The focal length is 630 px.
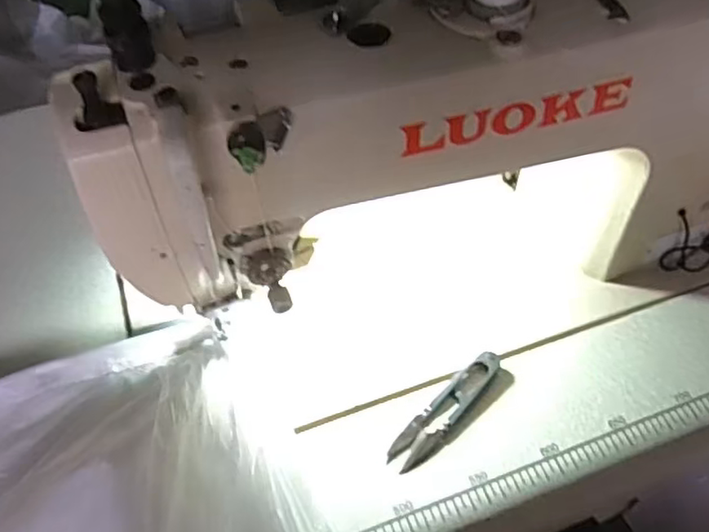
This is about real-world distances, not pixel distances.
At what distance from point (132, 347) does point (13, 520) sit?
0.447ft

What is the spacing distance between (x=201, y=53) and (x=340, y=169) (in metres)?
0.085

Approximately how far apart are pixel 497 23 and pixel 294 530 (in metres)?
0.285

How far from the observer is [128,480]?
361mm

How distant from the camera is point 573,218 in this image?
0.506m

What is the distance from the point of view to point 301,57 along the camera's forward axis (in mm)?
288

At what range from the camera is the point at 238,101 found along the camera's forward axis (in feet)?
0.905

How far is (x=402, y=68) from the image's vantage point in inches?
11.44

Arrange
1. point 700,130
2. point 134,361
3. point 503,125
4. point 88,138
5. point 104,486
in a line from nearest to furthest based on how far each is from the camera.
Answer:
1. point 88,138
2. point 503,125
3. point 104,486
4. point 700,130
5. point 134,361

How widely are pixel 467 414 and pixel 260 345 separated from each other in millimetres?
157

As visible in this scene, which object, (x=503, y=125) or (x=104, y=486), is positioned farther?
(x=104, y=486)

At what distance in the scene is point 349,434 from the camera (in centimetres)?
41.0

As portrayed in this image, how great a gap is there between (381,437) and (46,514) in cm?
19.9

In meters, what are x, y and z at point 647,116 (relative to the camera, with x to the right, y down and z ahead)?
(0.176, -0.090, 0.377)

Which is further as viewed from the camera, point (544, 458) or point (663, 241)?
point (663, 241)

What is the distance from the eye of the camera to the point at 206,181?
28.7 cm

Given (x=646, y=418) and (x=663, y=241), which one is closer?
(x=646, y=418)

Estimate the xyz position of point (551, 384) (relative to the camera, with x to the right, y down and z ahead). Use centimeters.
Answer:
(13.6, 8.2, 43.3)

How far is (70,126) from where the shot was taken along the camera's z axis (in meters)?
0.269

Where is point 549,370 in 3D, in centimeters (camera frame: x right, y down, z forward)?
(13.7, 7.3, 44.0)

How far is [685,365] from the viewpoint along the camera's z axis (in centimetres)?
44.1

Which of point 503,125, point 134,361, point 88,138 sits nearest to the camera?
point 88,138

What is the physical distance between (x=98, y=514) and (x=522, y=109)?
1.045ft
